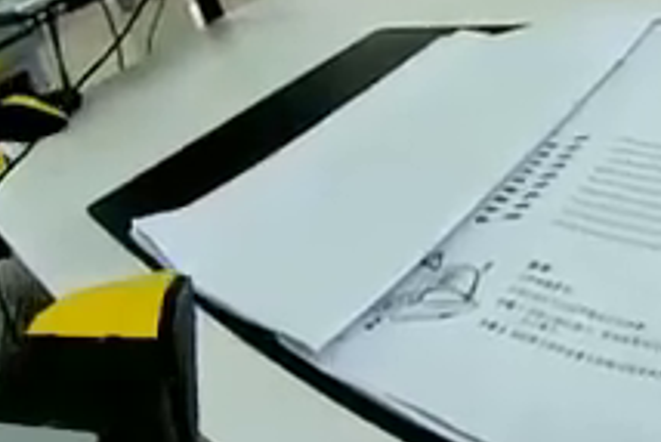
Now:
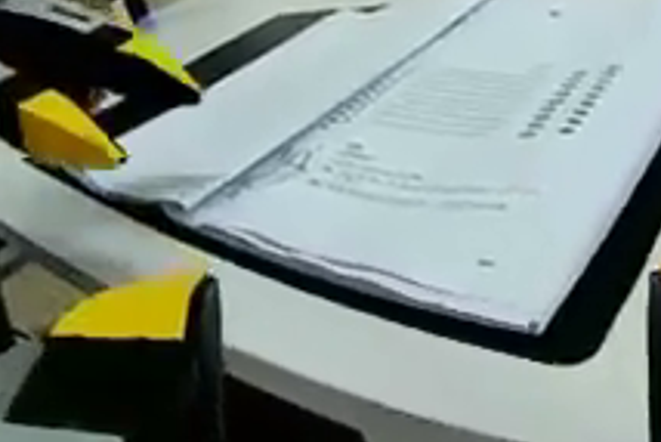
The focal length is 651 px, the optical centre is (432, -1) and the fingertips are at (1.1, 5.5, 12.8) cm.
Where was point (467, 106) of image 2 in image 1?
out of view
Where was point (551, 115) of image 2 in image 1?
out of view
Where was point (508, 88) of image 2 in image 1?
out of view
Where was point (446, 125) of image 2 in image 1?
[656, 235]
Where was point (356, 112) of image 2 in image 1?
[524, 202]
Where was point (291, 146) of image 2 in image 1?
[445, 254]
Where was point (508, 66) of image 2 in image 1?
out of view
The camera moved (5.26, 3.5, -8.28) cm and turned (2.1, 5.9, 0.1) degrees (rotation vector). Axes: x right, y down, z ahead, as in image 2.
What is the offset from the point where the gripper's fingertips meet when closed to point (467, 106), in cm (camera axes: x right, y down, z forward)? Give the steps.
In image 1: out of view, so can't triangulate
Depth ≈ 31.6 cm
Right of the camera = (x - centre x) · depth / focal length = (467 - 432) · 31.6 / 651 = 1.7 cm
Down from the camera = (y - centre y) · depth / focal length = (106 - (-1)) · 31.6 / 651 = 5.2 cm
From the fingertips = (right, down, depth) - fingertips = (1.7, 5.2, 31.6) - (1.1, 5.5, 12.8) = (0.6, -0.3, 18.8) cm
Is that point where the fingertips would close? no
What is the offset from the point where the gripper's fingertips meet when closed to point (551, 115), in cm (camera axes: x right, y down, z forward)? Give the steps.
In image 1: out of view, so can't triangulate
Depth ≈ 28.3 cm
Right of the camera ≈ 5.3 cm
Down from the camera ≈ 5.2 cm
From the fingertips = (right, down, depth) - fingertips = (5.3, 5.2, 28.3) - (1.1, 5.5, 12.8) = (4.2, -0.3, 15.5) cm
Is that point where the fingertips would close? no
